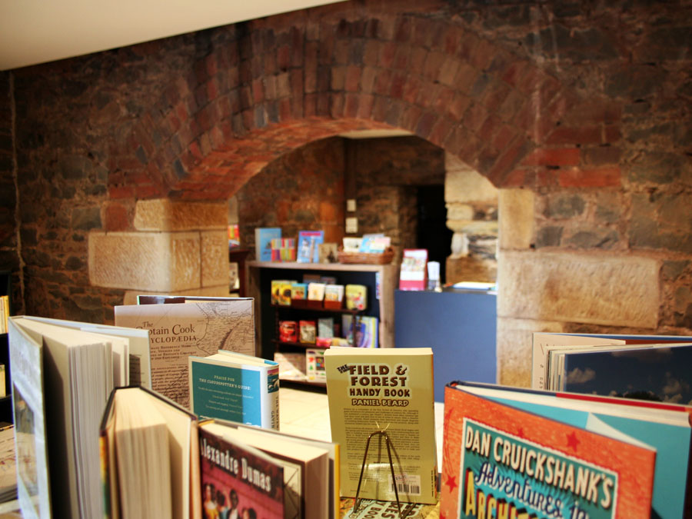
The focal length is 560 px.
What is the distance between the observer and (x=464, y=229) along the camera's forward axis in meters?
5.66

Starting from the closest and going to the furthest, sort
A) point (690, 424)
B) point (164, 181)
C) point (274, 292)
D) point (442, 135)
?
point (690, 424), point (442, 135), point (164, 181), point (274, 292)

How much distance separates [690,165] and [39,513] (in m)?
2.76

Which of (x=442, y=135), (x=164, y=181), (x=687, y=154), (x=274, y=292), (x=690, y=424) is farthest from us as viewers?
(x=274, y=292)

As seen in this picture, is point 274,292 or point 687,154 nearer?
point 687,154

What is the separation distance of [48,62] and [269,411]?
421 cm

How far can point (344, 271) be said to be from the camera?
201 inches

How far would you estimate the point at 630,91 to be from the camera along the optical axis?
262 cm

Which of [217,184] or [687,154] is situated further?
[217,184]

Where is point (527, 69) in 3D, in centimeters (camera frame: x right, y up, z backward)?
(90, 95, -279)

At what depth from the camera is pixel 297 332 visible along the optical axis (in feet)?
16.9

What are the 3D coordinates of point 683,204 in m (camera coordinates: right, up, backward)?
(1.55, 0.25, -2.57)

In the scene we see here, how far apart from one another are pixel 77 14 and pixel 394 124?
192 cm

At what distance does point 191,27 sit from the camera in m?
3.54

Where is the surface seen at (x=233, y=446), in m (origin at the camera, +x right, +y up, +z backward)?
(-0.18, -0.29, -0.87)

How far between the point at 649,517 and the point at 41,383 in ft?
3.33

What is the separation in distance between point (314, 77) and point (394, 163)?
458 cm

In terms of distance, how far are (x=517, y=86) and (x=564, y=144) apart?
0.38m

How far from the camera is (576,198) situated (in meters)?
2.77

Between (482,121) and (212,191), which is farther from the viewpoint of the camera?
(212,191)

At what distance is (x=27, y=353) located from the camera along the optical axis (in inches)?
43.9

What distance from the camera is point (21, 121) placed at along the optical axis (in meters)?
4.63

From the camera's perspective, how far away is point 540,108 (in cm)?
278
